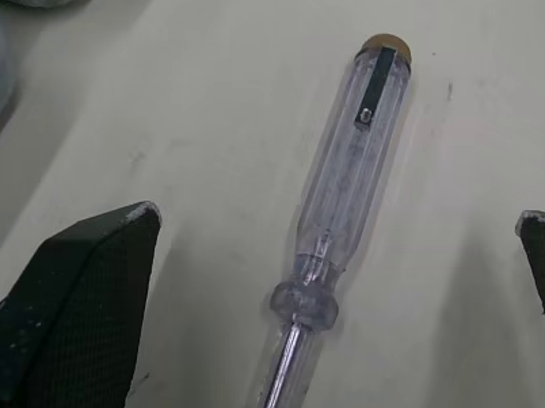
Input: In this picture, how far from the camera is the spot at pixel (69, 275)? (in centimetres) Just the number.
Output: 7
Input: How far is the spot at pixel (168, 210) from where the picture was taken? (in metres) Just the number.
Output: 0.11
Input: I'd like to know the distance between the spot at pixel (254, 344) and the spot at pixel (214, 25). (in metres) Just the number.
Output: 0.08
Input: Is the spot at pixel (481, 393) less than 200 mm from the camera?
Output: Yes
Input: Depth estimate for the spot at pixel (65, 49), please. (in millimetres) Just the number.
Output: 123
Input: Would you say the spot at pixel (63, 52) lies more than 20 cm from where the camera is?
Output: No
